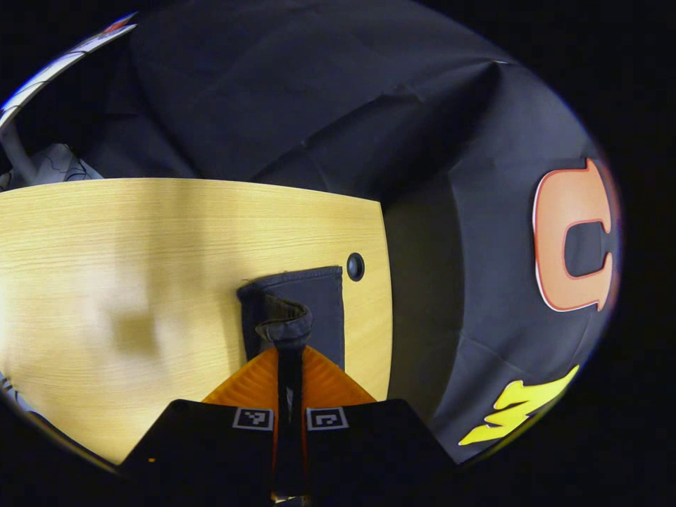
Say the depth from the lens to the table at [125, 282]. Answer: 142 mm
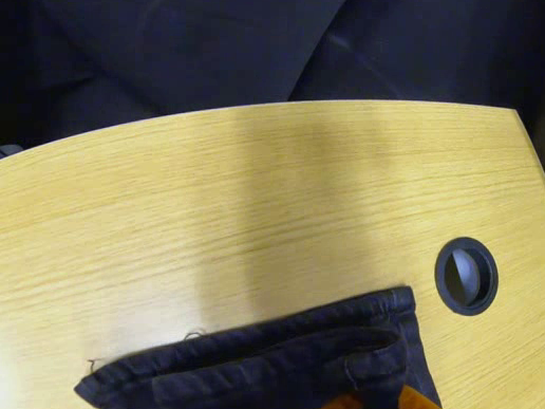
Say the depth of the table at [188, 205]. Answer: 181 mm
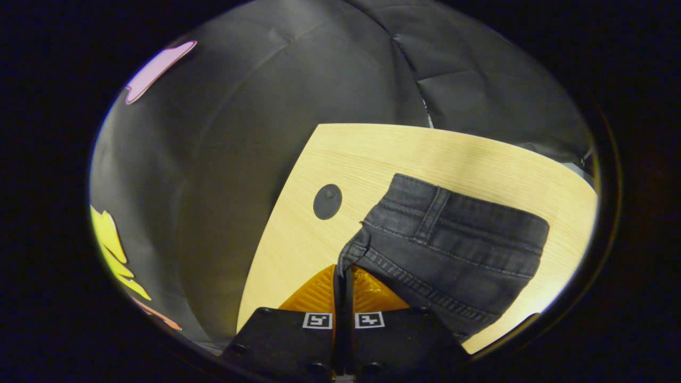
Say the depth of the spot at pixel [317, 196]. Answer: 272 mm
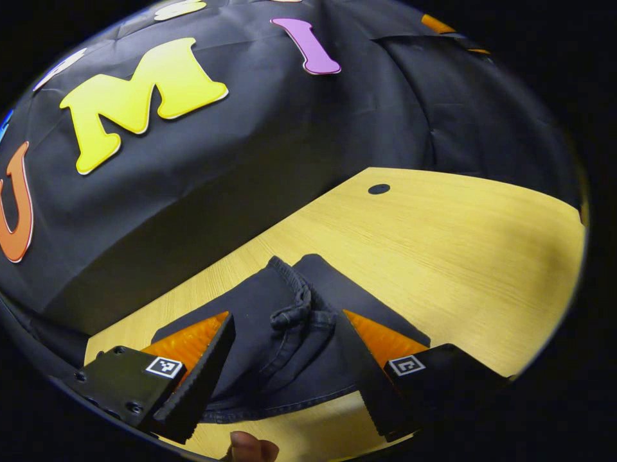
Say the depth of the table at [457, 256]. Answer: 199 mm
